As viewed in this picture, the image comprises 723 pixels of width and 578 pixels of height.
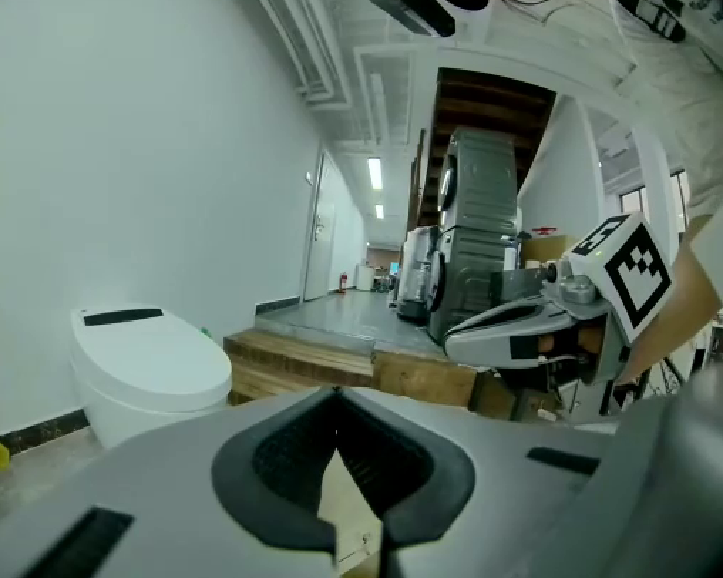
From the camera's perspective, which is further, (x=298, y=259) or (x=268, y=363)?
(x=298, y=259)

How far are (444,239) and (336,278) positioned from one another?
283.4 cm

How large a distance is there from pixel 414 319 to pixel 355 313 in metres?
0.70

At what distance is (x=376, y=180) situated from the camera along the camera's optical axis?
153.96 inches

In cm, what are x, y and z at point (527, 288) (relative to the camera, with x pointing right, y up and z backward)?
(74.6, 0.0, -86.7)

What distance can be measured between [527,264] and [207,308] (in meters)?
2.01

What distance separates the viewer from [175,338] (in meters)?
0.54

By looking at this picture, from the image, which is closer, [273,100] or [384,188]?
[273,100]

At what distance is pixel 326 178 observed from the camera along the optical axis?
2.89m

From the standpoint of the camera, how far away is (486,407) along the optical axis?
1170 mm

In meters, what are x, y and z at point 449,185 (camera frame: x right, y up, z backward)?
(0.727, 0.830, -1.625)

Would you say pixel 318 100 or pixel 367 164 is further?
pixel 367 164

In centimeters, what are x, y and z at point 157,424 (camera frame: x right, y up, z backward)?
(-45.1, -31.9, -31.5)

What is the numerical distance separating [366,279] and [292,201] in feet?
9.97

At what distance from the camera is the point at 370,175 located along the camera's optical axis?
3831 mm

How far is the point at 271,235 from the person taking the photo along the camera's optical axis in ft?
5.82

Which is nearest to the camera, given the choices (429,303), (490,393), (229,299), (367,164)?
(490,393)

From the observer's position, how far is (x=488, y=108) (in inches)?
71.48

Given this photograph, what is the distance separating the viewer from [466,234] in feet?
5.07

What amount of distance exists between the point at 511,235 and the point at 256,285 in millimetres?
2070

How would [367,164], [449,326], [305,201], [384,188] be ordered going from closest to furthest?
[449,326] → [305,201] → [367,164] → [384,188]

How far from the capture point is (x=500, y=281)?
1.14 m

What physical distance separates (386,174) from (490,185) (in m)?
3.07
